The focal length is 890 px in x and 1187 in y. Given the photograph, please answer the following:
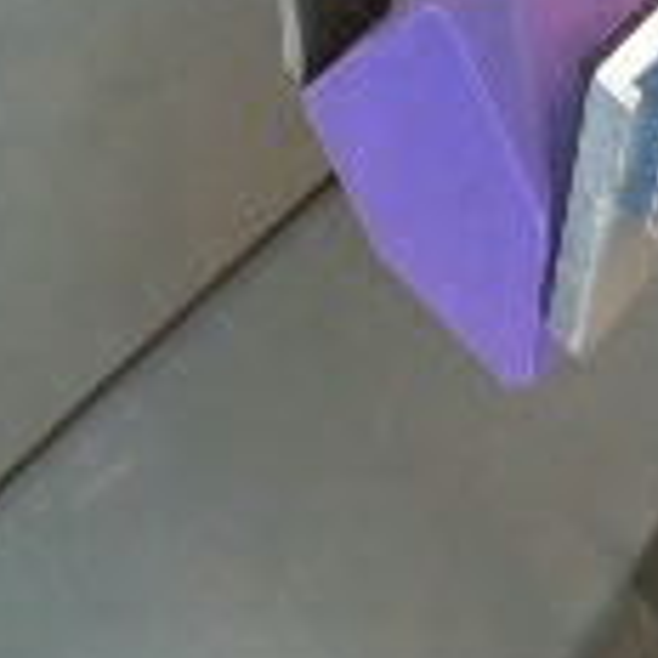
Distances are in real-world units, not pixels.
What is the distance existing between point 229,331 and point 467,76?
0.995 ft

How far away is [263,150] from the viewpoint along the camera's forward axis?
16.87 inches

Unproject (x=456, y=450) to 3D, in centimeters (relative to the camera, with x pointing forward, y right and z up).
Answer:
(38.2, 5.6, -4.0)

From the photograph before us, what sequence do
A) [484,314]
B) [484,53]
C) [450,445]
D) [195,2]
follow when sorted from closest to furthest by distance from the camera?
1. [484,53]
2. [484,314]
3. [450,445]
4. [195,2]

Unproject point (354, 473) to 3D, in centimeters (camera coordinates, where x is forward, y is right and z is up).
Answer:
(38.3, 1.2, -4.7)

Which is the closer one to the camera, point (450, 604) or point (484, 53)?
point (484, 53)

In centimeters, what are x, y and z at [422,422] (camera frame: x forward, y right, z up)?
(39.0, 4.2, -3.1)

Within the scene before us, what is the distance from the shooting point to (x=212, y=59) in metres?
0.414

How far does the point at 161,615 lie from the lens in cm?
36.4

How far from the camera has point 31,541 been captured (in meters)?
0.383

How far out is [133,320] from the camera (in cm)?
40.8

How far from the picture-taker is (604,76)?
107 mm

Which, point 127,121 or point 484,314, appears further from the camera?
point 127,121

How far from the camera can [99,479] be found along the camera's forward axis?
15.46 inches

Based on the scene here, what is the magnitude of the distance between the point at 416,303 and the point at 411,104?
0.280 m

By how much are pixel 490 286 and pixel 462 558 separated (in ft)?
0.761

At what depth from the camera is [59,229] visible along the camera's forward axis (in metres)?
0.391

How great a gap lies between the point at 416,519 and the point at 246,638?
78 mm

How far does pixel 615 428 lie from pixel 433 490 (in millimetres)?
83

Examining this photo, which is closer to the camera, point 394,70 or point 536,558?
point 394,70

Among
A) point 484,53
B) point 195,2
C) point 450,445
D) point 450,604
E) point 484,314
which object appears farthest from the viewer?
point 195,2

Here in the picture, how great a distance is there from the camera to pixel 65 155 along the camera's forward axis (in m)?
0.390

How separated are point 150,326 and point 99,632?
0.105 metres
